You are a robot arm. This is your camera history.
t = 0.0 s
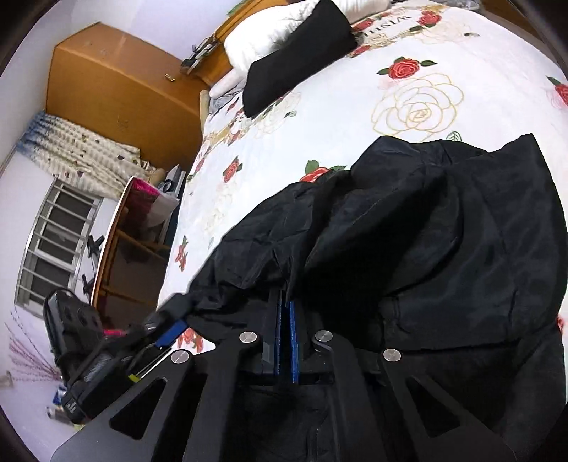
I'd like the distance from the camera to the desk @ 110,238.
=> The camera is 77.3 cm from the desk @ 110,238.
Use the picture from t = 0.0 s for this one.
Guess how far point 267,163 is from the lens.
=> Close to 52.4 cm.
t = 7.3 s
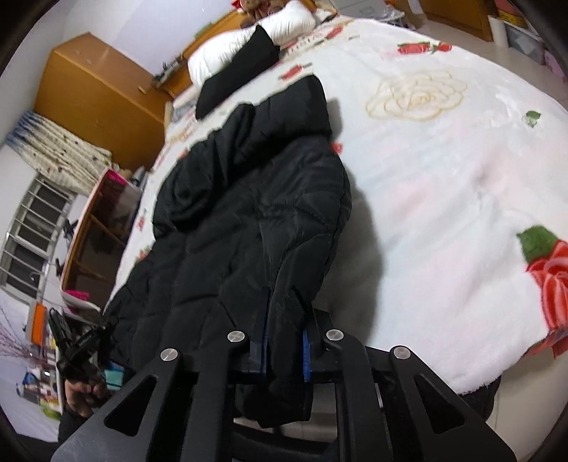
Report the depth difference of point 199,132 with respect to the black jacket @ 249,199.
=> 58.6 cm behind.
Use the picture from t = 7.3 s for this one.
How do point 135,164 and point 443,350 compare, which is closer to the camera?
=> Point 443,350, I think.
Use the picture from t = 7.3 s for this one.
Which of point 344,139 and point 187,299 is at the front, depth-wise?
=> Point 187,299 sits closer.
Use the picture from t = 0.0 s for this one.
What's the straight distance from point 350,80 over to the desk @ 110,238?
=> Around 109.0 cm.
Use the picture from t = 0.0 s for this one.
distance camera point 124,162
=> That's 135.6 cm.
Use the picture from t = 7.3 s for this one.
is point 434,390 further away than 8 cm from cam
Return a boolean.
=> False
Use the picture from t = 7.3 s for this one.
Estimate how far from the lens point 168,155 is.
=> About 106.3 cm.
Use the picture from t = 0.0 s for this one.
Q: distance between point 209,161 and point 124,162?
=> About 107.9 cm apart.
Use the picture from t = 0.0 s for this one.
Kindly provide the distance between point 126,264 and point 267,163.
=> Straight line: 139.1 cm.
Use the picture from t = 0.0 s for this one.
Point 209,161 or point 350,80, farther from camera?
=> Point 209,161 is the more distant one.
